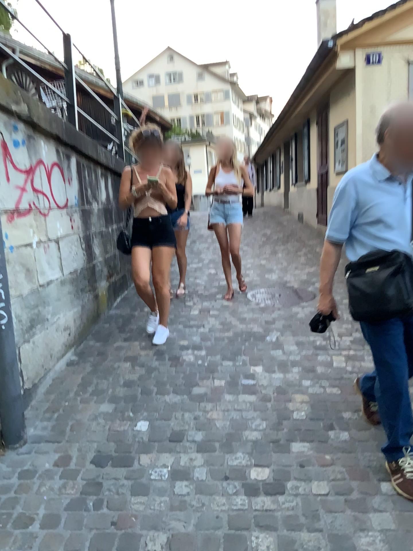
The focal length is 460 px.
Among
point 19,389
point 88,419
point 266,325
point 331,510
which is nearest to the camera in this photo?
point 331,510

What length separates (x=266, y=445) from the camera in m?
2.27

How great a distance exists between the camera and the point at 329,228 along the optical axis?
81.3 inches

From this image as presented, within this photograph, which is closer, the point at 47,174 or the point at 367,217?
the point at 367,217

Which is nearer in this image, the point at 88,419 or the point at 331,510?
the point at 331,510

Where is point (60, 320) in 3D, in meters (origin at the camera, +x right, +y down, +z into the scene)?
(-1.03, 0.36, 3.25)

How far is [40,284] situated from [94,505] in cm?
148

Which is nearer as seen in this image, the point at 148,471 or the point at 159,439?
the point at 148,471

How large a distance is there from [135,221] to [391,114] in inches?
84.1

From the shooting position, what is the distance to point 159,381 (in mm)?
3033

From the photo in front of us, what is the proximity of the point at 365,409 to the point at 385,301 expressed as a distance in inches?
31.9

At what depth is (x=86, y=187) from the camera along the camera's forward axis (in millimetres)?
4078

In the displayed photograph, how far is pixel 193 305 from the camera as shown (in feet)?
15.5

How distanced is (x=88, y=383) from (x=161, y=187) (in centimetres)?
157

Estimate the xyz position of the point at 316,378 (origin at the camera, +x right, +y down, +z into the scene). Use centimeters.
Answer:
(72, 71, 299)

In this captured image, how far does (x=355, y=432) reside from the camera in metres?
2.36

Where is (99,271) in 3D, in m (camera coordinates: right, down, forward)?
(-1.02, 0.02, 4.39)

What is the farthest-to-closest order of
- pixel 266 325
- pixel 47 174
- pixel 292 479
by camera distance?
pixel 266 325
pixel 47 174
pixel 292 479

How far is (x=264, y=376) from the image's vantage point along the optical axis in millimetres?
3049

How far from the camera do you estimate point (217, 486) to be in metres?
1.98

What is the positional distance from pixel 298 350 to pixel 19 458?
2055mm

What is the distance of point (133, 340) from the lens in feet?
12.5

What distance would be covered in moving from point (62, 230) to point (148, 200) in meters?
0.68
